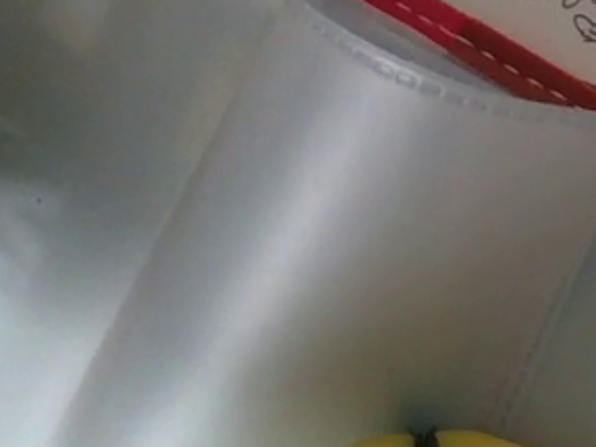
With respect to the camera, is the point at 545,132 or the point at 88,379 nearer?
the point at 545,132

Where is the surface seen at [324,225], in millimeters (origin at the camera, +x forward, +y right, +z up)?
(85, 3, 0)

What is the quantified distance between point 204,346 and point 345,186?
26 mm

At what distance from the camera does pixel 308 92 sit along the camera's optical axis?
0.085 metres

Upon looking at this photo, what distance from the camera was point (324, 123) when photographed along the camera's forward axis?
0.275 feet

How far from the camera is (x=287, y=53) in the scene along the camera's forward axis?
0.288ft

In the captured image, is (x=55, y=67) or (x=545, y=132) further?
(x=55, y=67)

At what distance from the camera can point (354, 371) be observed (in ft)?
0.295

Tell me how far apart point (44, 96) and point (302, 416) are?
1.97 inches

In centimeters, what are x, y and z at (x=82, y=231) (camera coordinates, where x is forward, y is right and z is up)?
(10.5, -2.6, -0.1)

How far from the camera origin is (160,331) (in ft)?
0.328

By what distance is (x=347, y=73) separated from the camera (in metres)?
0.082

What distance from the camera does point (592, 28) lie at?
0.279ft

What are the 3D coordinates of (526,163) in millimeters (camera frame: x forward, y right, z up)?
(80, 23, 6)

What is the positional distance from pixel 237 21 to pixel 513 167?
3.6 cm

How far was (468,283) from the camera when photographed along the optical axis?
8.6 centimetres

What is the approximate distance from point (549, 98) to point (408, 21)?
0.061 feet

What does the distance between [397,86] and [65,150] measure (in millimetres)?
46

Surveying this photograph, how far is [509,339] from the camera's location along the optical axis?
9.0 cm
